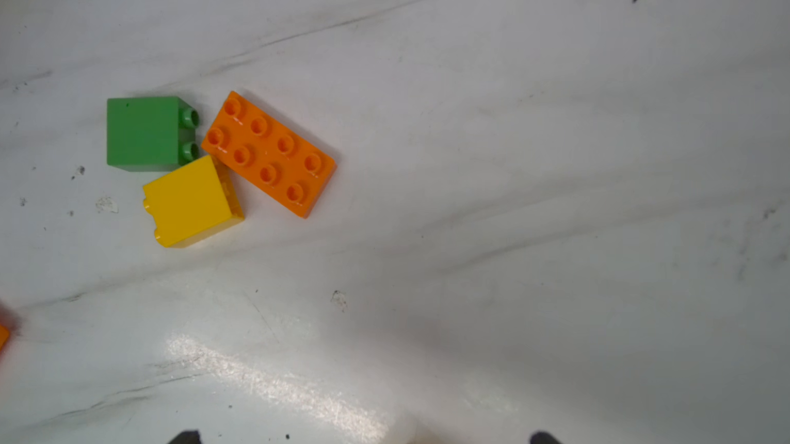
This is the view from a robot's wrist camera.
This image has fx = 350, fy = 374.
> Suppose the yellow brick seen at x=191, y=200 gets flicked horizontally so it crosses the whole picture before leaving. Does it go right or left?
right
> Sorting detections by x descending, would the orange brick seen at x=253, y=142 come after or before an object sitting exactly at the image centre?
after
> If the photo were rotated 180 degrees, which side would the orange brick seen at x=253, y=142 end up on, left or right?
right
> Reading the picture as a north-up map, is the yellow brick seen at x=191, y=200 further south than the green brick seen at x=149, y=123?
yes
